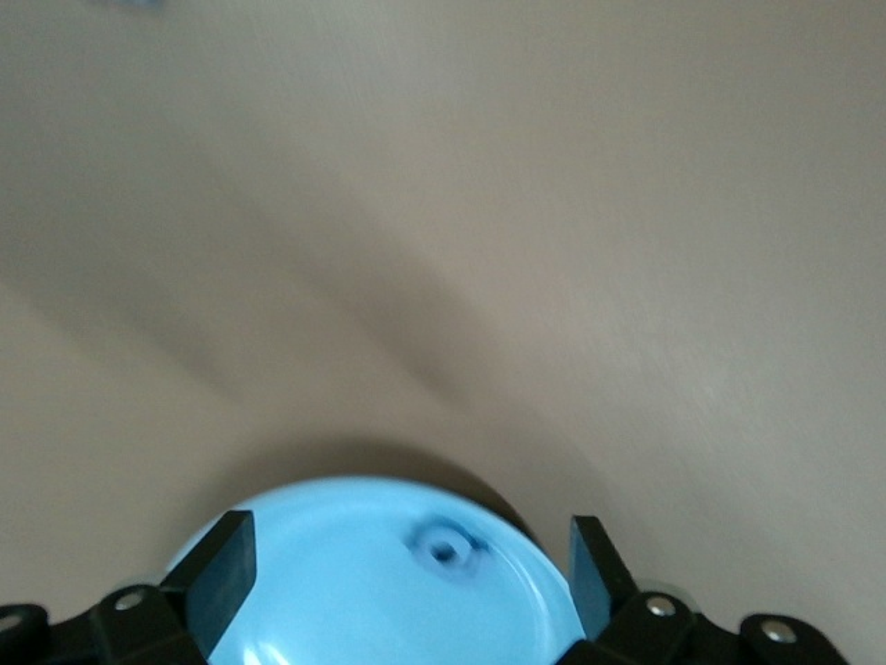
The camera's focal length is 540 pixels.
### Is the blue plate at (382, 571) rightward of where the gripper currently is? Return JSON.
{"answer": false}

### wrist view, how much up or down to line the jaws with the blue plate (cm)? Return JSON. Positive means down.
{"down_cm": 4.9}

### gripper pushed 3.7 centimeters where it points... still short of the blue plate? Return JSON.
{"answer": true}

